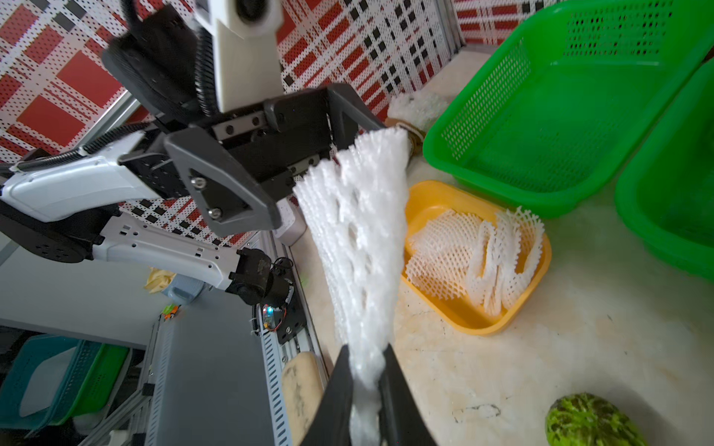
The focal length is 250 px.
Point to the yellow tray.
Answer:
(475, 328)

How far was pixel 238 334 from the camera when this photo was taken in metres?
0.607

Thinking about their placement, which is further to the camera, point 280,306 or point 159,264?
point 280,306

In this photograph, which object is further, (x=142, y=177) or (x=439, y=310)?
(x=439, y=310)

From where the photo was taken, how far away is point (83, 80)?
19.47 inches

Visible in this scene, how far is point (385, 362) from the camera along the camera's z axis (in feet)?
0.268

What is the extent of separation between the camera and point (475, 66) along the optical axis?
0.649 metres

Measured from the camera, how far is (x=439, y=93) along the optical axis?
670 mm

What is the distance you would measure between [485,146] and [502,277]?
301mm

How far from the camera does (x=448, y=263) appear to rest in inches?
14.04

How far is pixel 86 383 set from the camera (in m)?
0.878

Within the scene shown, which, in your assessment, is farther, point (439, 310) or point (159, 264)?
point (159, 264)

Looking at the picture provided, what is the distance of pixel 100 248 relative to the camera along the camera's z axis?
364mm

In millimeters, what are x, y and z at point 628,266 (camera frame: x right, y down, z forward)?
(323, 53, 300)

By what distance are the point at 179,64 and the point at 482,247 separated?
1.150 ft

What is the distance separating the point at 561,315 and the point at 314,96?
14.51 inches

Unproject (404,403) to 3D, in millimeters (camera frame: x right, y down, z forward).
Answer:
(12, 47, 68)

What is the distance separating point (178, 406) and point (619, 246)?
2.916 feet
